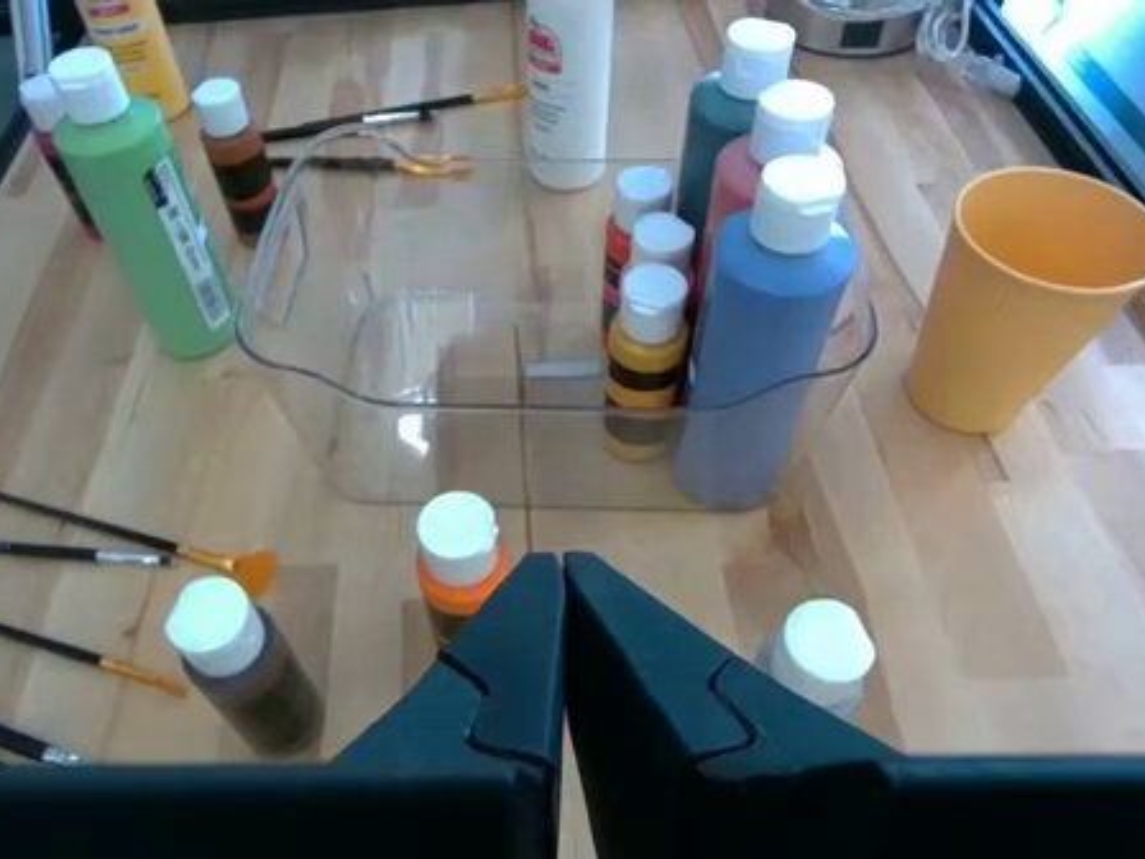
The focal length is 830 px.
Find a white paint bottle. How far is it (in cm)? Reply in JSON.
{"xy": [560, 39], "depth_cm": 46.8}
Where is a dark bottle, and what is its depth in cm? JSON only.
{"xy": [241, 665], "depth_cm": 26.7}
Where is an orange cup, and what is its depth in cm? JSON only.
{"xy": [1059, 244], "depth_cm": 37.4}
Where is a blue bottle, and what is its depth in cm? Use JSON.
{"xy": [788, 256], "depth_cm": 28.0}
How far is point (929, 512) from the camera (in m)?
0.385
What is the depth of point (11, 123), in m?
0.636
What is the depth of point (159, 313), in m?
0.439
